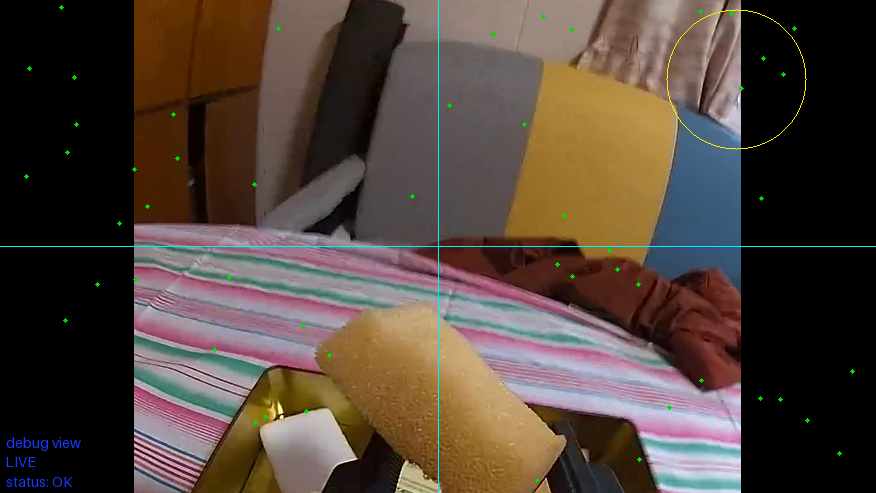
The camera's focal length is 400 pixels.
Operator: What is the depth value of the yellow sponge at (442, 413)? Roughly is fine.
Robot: 8 centimeters
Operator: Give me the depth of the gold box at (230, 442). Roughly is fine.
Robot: 20 centimeters
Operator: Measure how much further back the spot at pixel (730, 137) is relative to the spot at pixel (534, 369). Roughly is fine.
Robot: 52 centimeters
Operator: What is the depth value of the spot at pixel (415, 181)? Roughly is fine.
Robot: 99 centimeters
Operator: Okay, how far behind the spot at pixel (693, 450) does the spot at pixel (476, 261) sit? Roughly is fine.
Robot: 42 centimeters
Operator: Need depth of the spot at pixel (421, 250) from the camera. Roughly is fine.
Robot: 77 centimeters
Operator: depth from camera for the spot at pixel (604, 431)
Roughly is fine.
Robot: 25 centimeters
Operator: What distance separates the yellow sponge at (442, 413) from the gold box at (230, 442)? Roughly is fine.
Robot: 19 centimeters
